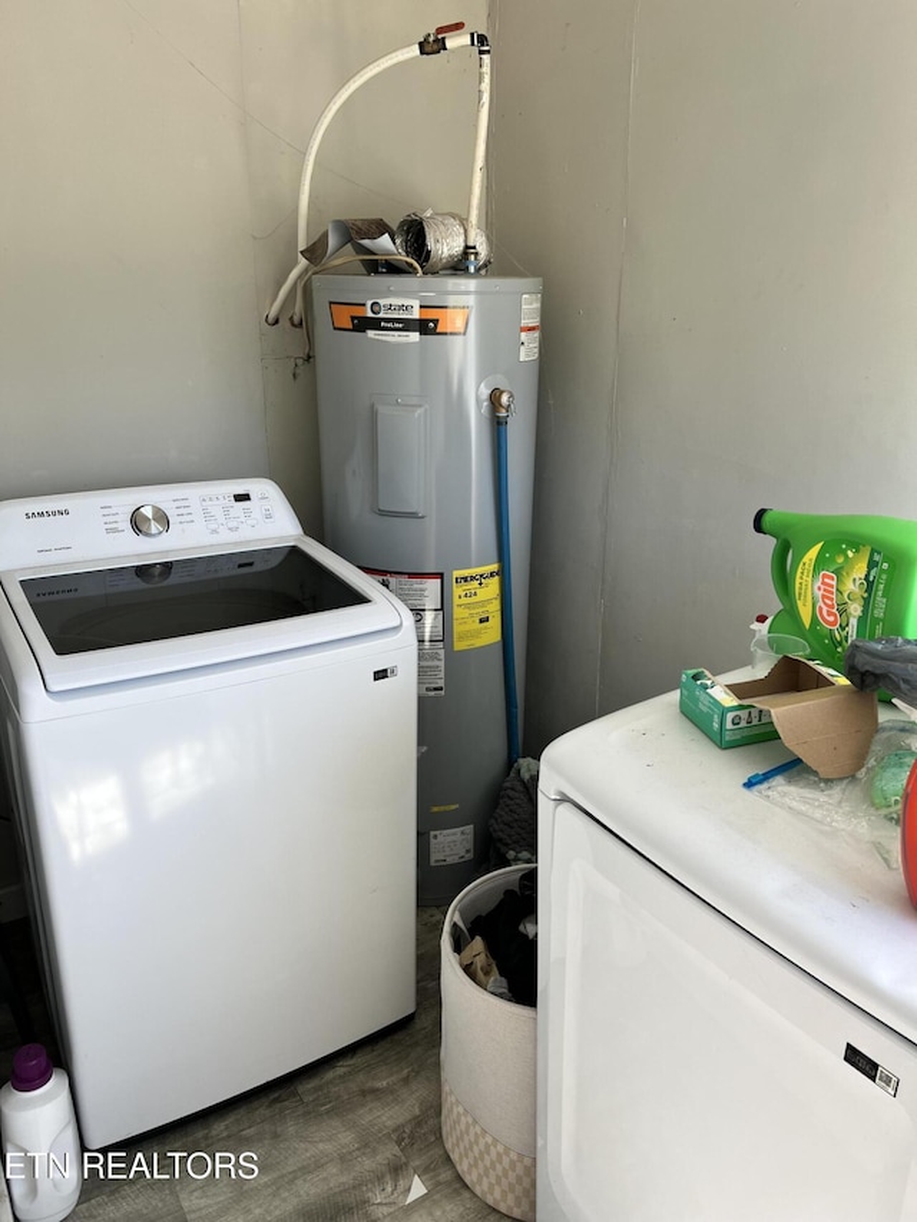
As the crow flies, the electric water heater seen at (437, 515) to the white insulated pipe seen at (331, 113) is 0.79 metres.
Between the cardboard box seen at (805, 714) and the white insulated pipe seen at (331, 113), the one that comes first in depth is the cardboard box.
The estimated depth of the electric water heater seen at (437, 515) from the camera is 2.52 metres.
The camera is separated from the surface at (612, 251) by 2.52 metres.
